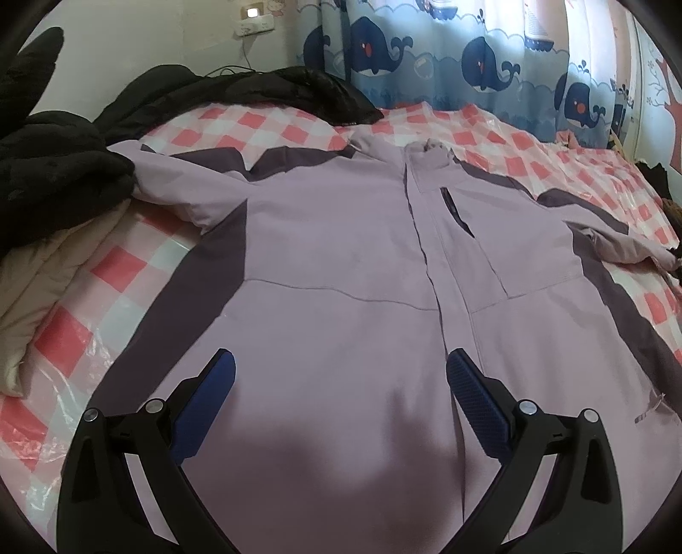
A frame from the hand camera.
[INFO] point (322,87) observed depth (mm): 621
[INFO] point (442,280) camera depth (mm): 233
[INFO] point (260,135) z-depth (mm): 481
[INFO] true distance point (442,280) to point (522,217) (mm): 198
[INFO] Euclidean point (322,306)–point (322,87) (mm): 706
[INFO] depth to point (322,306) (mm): 216
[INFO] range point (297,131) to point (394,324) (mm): 518
